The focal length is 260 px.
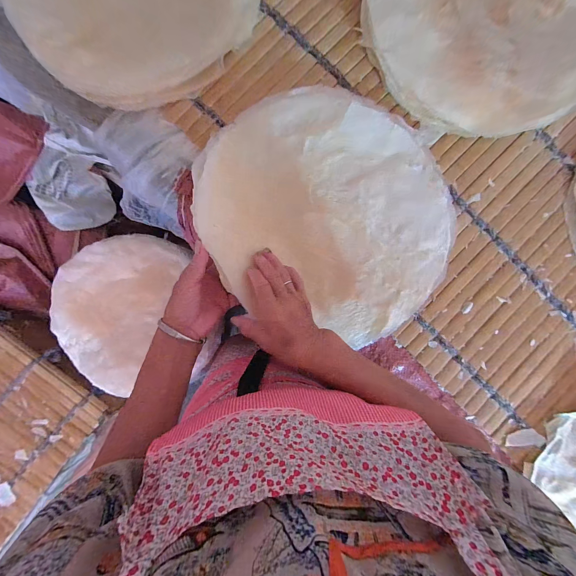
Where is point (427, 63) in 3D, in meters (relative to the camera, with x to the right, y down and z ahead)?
(0.203, -0.326, 0.376)

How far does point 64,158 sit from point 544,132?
1033 millimetres

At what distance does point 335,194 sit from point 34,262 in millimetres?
865

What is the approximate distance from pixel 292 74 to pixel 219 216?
10.36 inches

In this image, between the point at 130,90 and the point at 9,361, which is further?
the point at 9,361

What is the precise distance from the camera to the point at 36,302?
2.498 ft

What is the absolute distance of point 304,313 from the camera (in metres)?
0.323

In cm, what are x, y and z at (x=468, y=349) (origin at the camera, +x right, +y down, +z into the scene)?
(28.5, 9.7, 41.1)

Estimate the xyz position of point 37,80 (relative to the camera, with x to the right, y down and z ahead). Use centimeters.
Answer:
(-48.0, -39.7, 49.6)

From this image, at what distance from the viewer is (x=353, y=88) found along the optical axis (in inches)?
15.83

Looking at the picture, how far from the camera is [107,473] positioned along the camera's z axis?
0.242 meters

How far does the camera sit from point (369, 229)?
0.397m

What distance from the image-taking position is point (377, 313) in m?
0.393

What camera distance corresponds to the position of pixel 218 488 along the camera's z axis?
165 mm

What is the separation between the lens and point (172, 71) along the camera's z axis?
0.398 m

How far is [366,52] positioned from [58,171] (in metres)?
0.785

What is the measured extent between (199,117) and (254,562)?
49.5 cm

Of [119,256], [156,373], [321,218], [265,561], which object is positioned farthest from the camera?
[119,256]

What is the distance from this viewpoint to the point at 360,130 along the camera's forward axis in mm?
389

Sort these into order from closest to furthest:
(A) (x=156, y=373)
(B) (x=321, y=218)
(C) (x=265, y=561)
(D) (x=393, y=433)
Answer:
1. (C) (x=265, y=561)
2. (D) (x=393, y=433)
3. (A) (x=156, y=373)
4. (B) (x=321, y=218)

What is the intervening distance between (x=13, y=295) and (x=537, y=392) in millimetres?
1212

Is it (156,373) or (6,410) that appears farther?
(6,410)

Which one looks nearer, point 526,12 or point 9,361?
point 526,12
